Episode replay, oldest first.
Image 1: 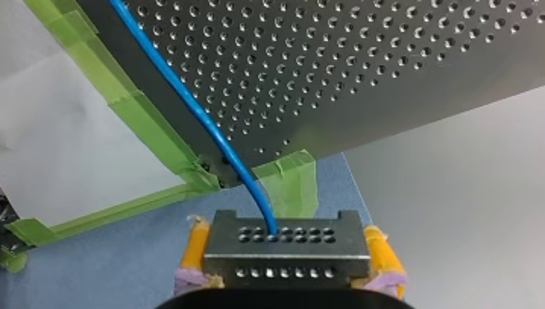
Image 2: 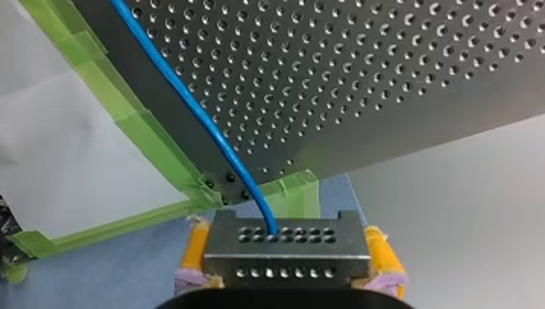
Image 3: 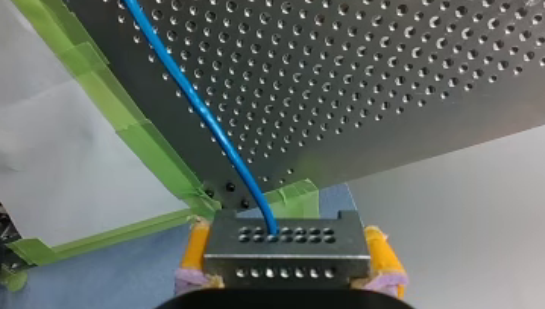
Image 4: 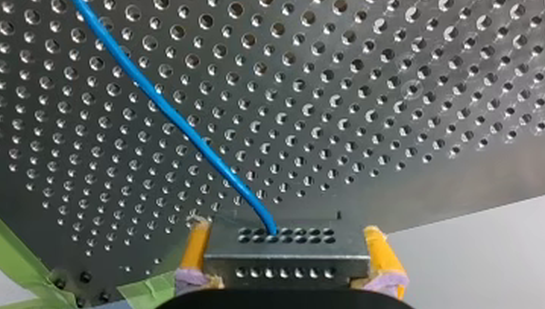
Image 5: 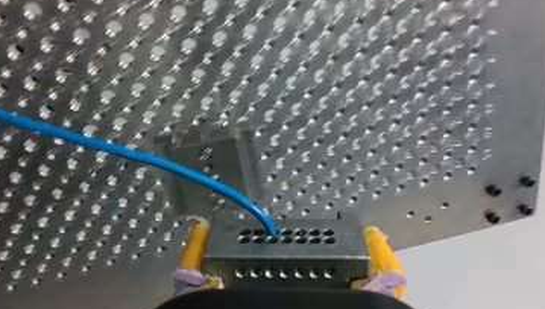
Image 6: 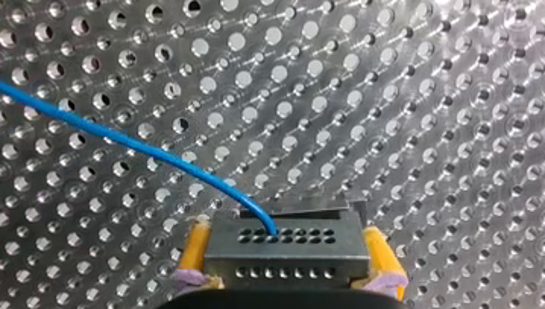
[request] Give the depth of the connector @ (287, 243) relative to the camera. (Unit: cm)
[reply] Its depth is about 12.3 cm.
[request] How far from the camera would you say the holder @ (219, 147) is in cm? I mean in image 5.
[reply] Close to 32.9 cm.
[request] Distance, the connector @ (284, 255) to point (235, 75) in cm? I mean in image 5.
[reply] Around 20.6 cm, point to point.
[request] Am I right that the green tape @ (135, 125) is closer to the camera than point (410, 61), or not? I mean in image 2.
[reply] no
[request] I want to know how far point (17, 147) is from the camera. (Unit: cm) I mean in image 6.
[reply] Somewhere near 26.7 cm.
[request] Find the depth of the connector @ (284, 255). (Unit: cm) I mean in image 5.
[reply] Maybe 11.7 cm.
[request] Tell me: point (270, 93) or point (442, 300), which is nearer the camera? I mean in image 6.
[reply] Point (270, 93), by the look of it.
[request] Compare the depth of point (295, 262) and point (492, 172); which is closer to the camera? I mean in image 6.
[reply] Pretty sure it's point (295, 262).
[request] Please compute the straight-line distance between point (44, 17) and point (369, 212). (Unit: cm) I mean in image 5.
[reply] Approximately 26.9 cm.
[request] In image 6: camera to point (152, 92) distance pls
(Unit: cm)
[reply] Looks like 25.8 cm.
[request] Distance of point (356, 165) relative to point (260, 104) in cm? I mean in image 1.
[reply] Close to 23.1 cm.
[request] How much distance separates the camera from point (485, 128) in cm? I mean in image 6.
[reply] 26.3 cm, roughly.
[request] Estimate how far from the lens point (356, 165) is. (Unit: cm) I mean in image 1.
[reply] Depth: 63.3 cm.
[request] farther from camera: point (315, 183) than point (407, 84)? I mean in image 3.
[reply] yes
